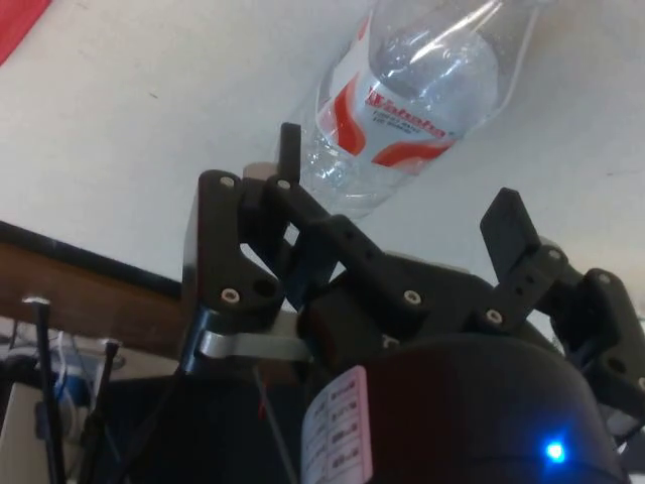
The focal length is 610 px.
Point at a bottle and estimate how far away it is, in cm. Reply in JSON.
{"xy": [428, 68], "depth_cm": 23.6}
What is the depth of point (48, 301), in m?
0.956
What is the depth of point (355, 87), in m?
0.253
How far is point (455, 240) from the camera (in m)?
0.500
